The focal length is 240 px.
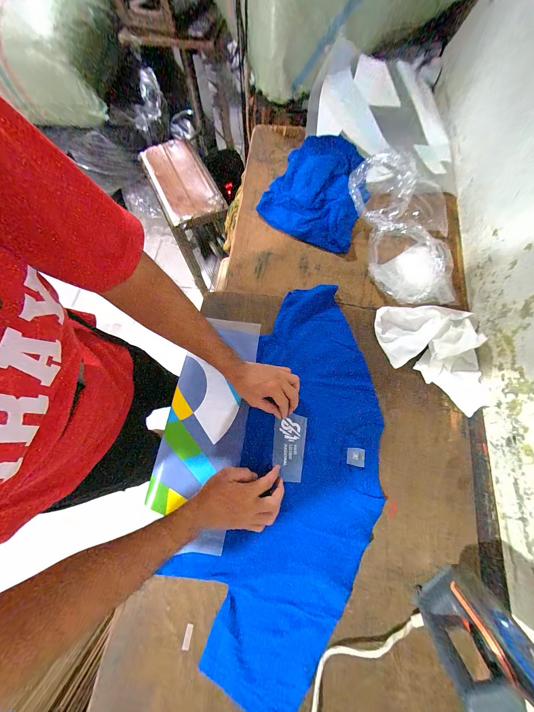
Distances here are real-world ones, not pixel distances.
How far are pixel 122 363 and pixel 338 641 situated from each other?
62.8 centimetres

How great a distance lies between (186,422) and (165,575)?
0.24 m

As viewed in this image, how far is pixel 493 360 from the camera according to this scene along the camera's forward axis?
0.51 metres

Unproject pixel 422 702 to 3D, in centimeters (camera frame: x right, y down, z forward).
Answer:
(24.2, 53.8, 36.8)

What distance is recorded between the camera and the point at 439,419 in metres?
0.50

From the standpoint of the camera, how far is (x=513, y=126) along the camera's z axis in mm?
549

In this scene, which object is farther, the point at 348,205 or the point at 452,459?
the point at 348,205

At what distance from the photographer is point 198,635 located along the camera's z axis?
0.38 m

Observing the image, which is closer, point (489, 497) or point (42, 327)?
point (42, 327)

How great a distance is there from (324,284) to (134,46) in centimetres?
138.9

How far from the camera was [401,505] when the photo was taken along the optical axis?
45.1 cm

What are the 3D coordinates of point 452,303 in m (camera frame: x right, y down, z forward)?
(0.458, -0.128, 0.584)

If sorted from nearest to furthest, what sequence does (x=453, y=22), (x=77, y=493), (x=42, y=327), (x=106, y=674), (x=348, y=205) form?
(x=42, y=327)
(x=106, y=674)
(x=77, y=493)
(x=348, y=205)
(x=453, y=22)

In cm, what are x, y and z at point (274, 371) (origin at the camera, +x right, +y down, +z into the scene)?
(1.4, 3.0, 46.1)

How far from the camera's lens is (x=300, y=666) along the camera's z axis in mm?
375

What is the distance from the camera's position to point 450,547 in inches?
16.90

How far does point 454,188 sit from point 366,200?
0.986 feet

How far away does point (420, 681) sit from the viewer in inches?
14.79

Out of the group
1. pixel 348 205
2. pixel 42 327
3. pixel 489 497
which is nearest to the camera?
pixel 42 327

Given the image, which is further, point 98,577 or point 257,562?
point 257,562

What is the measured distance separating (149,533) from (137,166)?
155.3cm

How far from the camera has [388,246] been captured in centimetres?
63.2

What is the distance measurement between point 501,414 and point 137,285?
695mm
